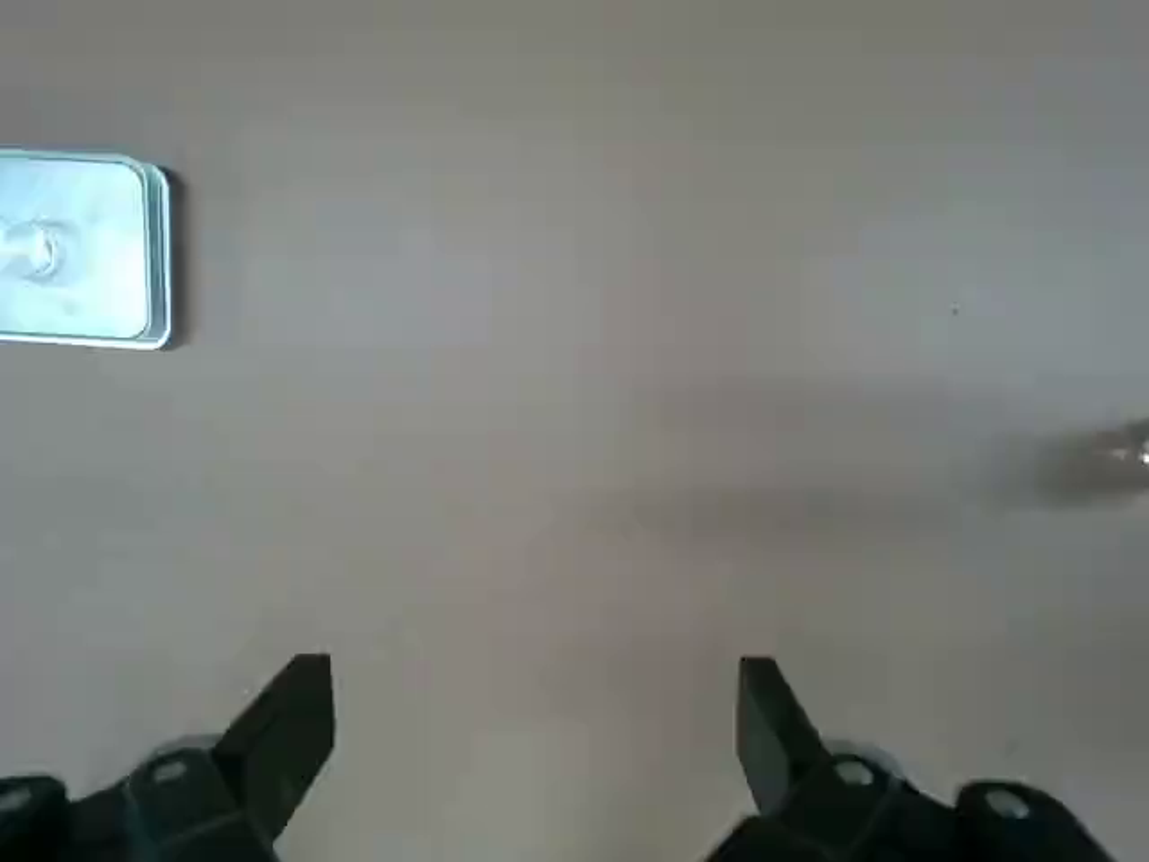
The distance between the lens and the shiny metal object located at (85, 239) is 56 cm.
